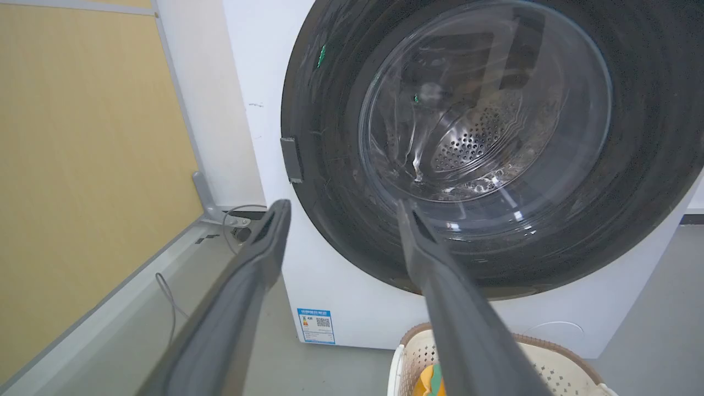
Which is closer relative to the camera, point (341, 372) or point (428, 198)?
point (428, 198)

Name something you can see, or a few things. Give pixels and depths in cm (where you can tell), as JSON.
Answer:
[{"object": "yellow wall panel", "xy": [82, 165], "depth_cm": 63.0}, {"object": "bulging glass bowl", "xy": [484, 120]}]

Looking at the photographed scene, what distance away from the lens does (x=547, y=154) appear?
384mm

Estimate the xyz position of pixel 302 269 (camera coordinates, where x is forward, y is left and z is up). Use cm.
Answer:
(48.0, 8.5, -14.0)

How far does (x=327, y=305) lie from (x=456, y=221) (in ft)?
0.95

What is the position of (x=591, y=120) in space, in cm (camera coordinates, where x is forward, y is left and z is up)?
(32.2, -29.9, 8.7)

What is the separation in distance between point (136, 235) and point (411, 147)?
0.84 meters

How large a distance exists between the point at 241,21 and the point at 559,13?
35.2cm

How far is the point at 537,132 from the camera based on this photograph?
37.3 centimetres

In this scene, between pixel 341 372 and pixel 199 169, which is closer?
pixel 341 372

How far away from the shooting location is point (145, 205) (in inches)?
31.69

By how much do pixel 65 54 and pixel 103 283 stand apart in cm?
56.9

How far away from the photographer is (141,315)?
28.86 inches

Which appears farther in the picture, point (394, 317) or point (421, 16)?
point (394, 317)

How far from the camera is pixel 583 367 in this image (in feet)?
1.25

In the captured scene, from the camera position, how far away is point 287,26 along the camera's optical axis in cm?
30.9

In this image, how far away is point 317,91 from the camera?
1.044 feet

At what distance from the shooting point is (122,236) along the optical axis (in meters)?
0.74
